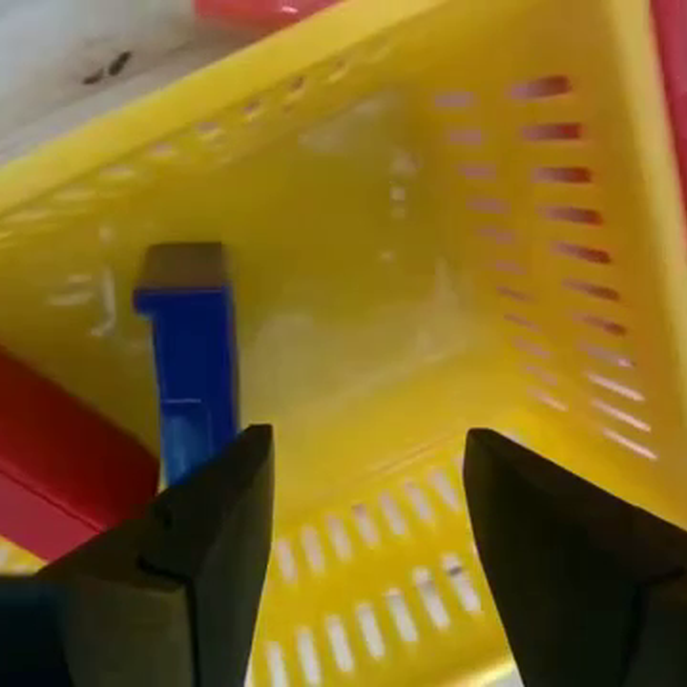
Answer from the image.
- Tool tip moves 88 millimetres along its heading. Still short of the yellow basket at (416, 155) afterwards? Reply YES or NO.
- NO.
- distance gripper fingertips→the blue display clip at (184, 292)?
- 43 millimetres.
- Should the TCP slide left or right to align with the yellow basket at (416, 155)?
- Right.
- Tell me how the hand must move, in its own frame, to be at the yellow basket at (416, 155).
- Right 12 millimetres, up 47 millimetres, forward 44 millimetres.
